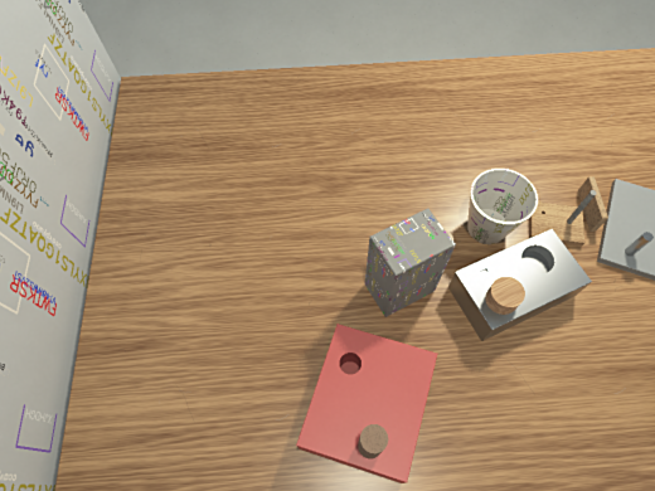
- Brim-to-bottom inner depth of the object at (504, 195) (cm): 6.3
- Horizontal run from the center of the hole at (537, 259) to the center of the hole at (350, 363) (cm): 24.3
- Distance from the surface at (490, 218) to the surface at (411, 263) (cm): 13.2
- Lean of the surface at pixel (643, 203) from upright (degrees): 90
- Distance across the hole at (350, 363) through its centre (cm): 2.3
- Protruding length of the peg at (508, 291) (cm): 2.1
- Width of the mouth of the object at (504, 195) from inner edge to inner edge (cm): 7.1
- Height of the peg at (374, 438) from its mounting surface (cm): 6.2
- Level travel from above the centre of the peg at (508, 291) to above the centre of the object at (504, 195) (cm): 11.5
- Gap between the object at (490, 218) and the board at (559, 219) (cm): 2.7
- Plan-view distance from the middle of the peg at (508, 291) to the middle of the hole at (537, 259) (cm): 6.8
